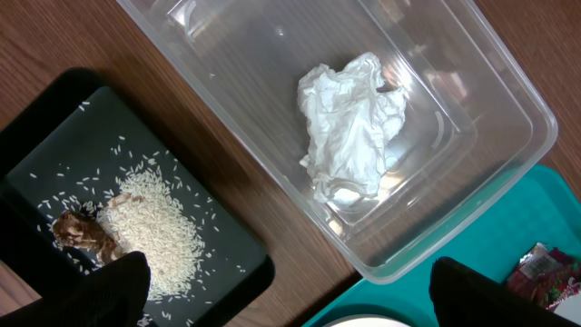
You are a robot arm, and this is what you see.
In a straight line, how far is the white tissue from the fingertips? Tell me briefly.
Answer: 7.5 in, roughly.
